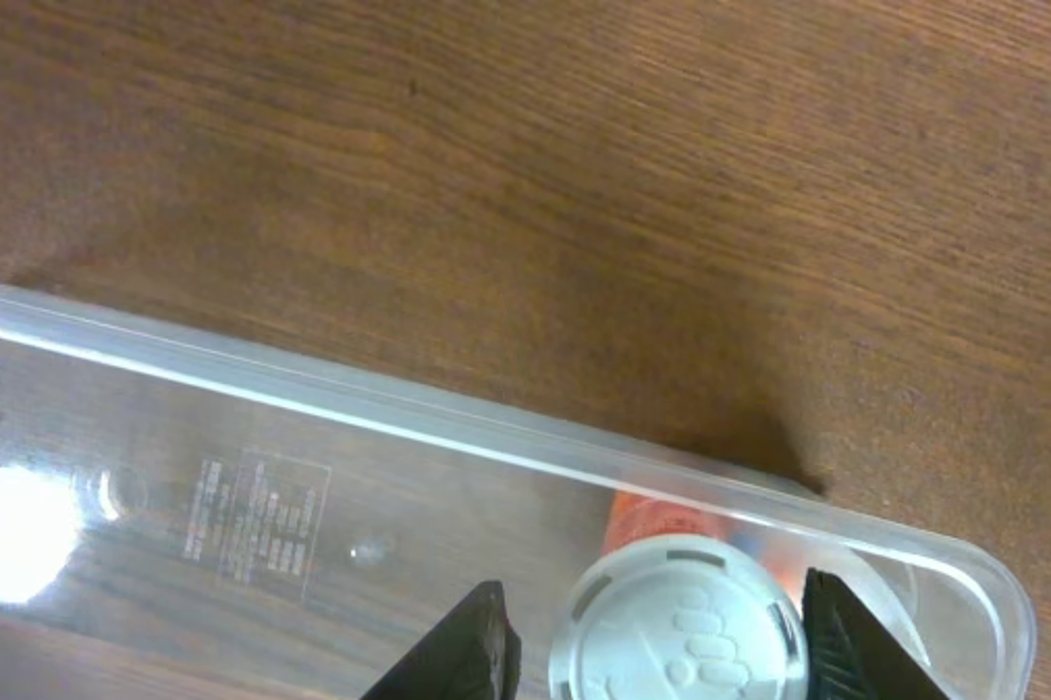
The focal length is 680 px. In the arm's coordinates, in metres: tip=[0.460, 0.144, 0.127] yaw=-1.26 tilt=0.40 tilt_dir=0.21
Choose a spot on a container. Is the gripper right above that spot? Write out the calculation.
Container: pixel (248, 501)
Where the gripper would land: (626, 619)
Gap right in the image ≈ -0.124 m
Gap up in the image ≈ -0.014 m (measured in the arm's xy plane; from this camera angle, the point appears above the landing spot)
Image right, in the arm's axes = (cos(yaw), sin(yaw)) = (cos(-1.26), sin(-1.26)) = (0.306, -0.952)
Image up, in the arm's axes = (-sin(yaw), cos(yaw)) = (0.952, 0.306)
Move = gap right × image right + gap up × image up = -0.124 × (0.306, -0.952) + (-0.014) × (0.952, 0.306) = (-0.051, 0.114) m
New position = tip + move = (0.460, 0.144) + (-0.051, 0.114) = (0.409, 0.258) m
Distance to move = √((-0.051)² + 0.114²) = 0.125 m
Lined up (within 0.02 m)? 0.125 ≥ 0.02, so no
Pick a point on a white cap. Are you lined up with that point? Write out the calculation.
White cap: pixel (678, 655)
Where the gripper would land: (626, 619)
Gap right in the image ≈ 0.006 m
Gap up in the image ≈ -0.001 m
Image right, in the arm's axes = (cos(yaw), sin(yaw)) = (cos(-1.26), sin(-1.26)) = (0.306, -0.952)
Image up, in the arm's axes = (-sin(yaw), cos(yaw)) = (0.952, 0.306)
Move = gap right × image right + gap up × image up = 0.006 × (0.306, -0.952) + (-0.001) × (0.952, 0.306) = (0.001, -0.006) m
New position = tip + move = (0.460, 0.144) + (0.001, -0.006) = (0.461, 0.138) m
Distance to move = √(0.001² + (-0.006)²) = 0.006 m
Lined up (within 0.02 m)? 0.006 < 0.02, so yes
